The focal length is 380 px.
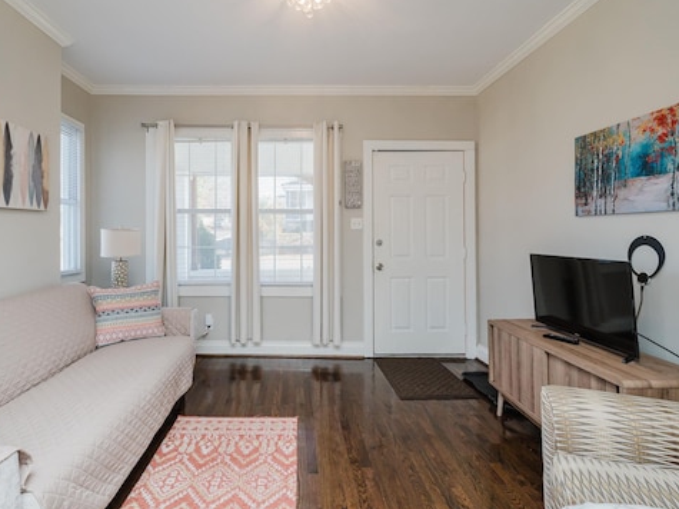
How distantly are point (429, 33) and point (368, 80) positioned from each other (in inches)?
33.6

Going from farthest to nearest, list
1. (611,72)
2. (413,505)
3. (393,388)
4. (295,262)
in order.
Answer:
(295,262) > (393,388) > (611,72) > (413,505)

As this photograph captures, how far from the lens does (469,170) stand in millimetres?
3942

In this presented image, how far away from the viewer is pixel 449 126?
3.94m

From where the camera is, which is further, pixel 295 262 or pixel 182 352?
pixel 295 262

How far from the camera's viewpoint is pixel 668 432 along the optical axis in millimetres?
1346

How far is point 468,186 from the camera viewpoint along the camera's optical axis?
3.94 m

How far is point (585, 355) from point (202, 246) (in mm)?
3138

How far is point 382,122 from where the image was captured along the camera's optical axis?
3852mm

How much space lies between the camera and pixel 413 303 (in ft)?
12.8

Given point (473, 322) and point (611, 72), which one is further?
point (473, 322)

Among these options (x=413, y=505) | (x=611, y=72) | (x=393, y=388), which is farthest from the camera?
(x=393, y=388)

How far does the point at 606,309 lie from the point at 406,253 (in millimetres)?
1984

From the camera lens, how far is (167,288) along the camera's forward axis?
3.56 m

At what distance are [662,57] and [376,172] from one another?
2.16 m

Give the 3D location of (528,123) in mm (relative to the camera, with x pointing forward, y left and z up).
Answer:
(3130, -1425, 1000)

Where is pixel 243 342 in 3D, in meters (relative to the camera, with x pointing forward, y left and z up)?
(3.70, 0.96, -0.87)

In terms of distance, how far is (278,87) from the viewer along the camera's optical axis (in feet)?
12.0

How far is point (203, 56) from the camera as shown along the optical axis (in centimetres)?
300

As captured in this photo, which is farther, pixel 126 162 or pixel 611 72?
pixel 126 162

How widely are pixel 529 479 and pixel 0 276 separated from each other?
3096 millimetres

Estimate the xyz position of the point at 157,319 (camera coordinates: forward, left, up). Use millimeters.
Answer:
(2646, 1323, -473)

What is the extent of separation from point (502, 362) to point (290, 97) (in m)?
2.94
